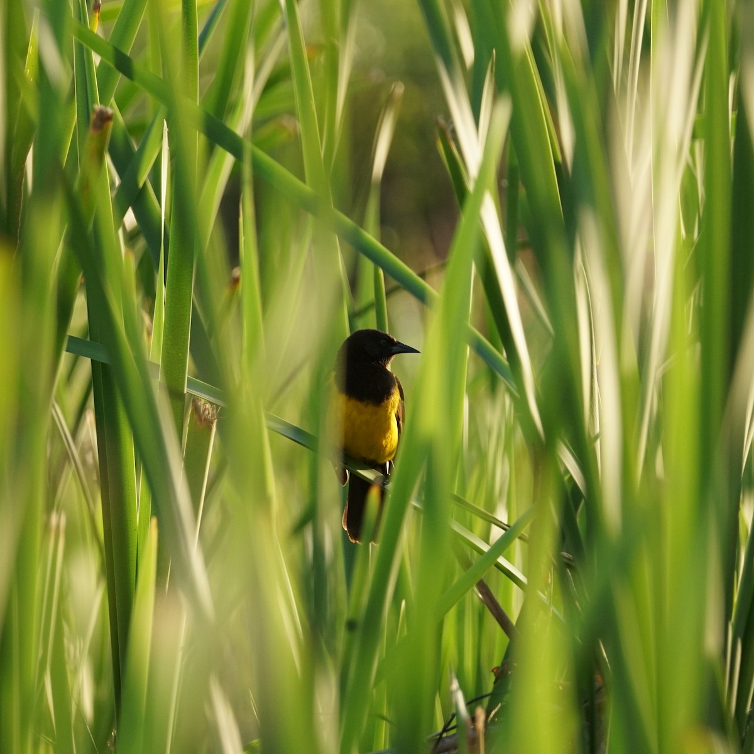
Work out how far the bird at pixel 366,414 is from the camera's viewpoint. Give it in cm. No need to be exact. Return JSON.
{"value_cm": 86}
